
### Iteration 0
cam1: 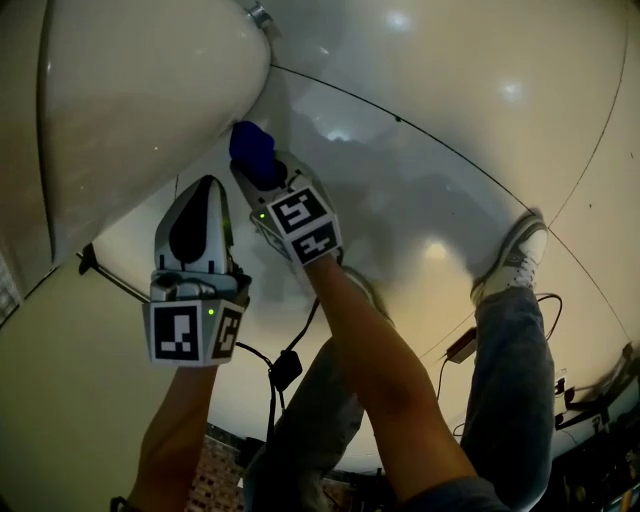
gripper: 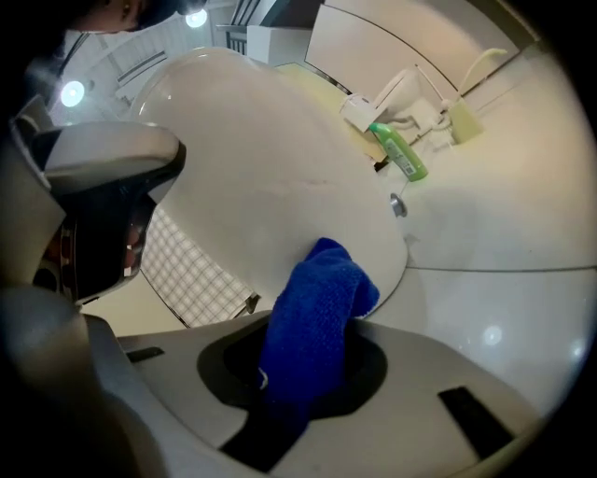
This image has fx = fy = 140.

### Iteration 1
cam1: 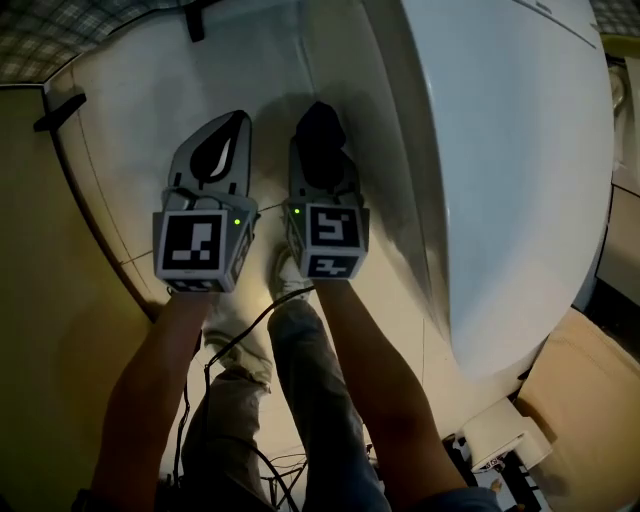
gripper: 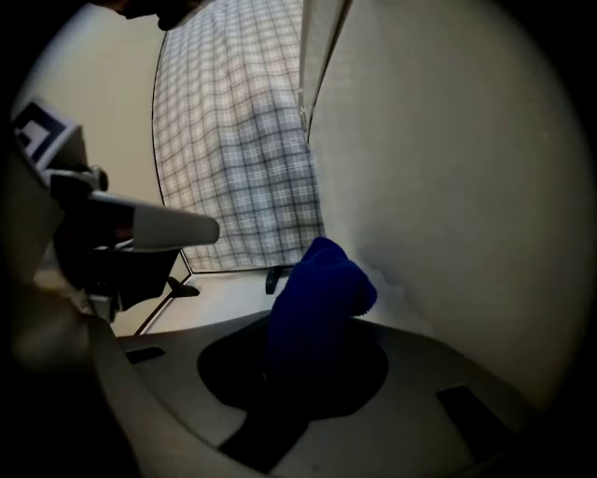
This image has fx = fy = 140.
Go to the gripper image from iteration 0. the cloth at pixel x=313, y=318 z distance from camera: 3 inches.
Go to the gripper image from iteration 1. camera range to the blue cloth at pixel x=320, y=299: 3 inches.
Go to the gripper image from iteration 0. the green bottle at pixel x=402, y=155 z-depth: 13 inches.
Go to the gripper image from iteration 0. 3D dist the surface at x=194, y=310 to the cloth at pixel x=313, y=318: 40 inches.
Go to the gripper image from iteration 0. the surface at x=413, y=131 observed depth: 29 inches.
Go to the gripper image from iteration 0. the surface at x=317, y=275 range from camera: 3 inches.
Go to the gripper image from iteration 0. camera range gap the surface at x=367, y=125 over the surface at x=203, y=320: 7 inches.
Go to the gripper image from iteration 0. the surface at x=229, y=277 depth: 29 inches.
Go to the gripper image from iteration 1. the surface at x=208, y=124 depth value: 14 inches.
